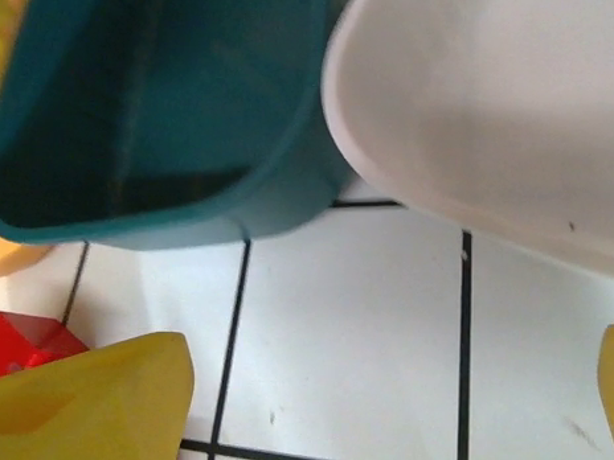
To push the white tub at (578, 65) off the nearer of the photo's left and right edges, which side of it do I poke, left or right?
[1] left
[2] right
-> [1]
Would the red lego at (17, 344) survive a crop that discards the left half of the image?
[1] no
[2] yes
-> [1]
